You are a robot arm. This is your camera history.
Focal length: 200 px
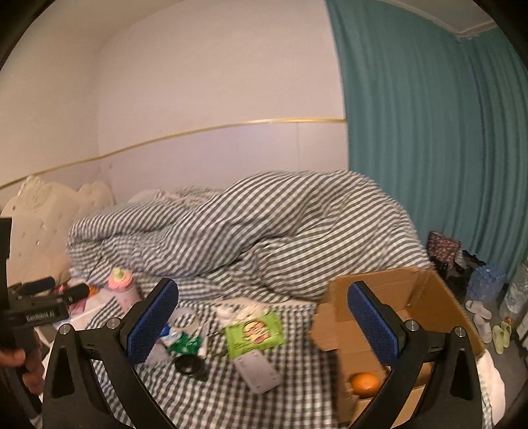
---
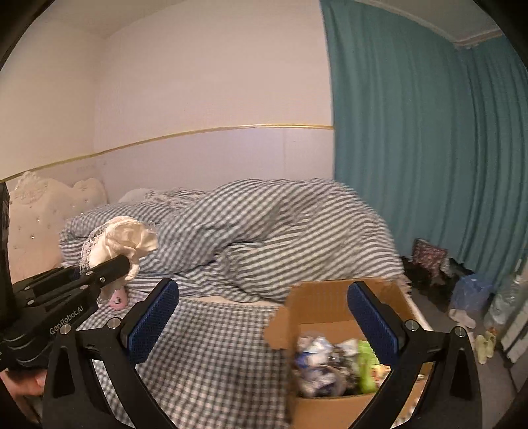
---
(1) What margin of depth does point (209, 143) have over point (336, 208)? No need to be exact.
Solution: Point (209, 143) is 700 mm farther back.
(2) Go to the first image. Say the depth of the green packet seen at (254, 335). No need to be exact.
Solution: Maybe 416 mm.
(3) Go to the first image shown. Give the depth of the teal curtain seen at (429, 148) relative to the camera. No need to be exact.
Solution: The camera is 1170 mm from the teal curtain seen at (429, 148).
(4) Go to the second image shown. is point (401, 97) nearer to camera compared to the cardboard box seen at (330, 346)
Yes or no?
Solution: No.
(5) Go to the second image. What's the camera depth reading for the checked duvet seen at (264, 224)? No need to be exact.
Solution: Approximately 571 mm.
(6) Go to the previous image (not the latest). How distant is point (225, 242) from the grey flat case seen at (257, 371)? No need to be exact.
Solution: roughly 327 mm
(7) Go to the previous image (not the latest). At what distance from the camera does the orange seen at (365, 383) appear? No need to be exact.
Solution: Approximately 242 mm.
